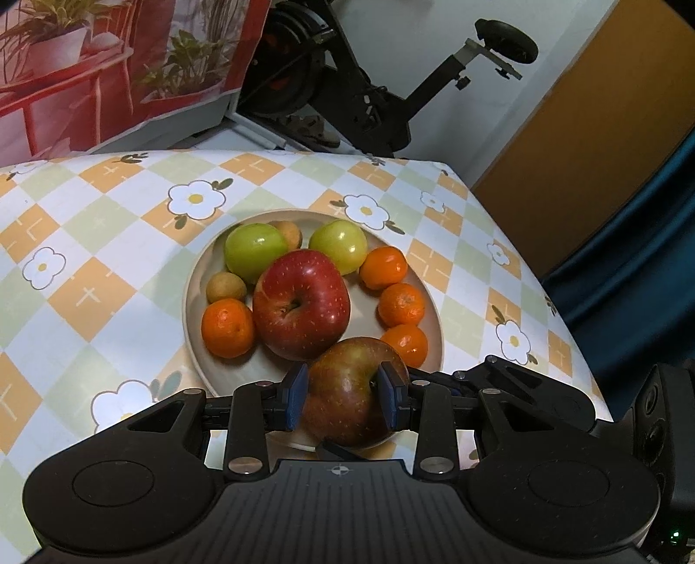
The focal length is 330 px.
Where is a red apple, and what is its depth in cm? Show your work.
Position in the image: (300, 296)
Endpoints: (259, 334), (341, 276)
Span in pixels = sqrt((341 - 259)^2 + (334 - 276)^2) = 100 px
Physical span ≈ 6.0 cm
Distance from the camera = focal length * physical span / span in pixels = 330 * 6.0 / 100 = 19.8 cm
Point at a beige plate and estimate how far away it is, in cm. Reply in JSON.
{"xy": [223, 376], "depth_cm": 18.8}
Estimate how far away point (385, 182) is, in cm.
40.5
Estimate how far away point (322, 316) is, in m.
0.184
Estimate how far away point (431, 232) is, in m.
0.375
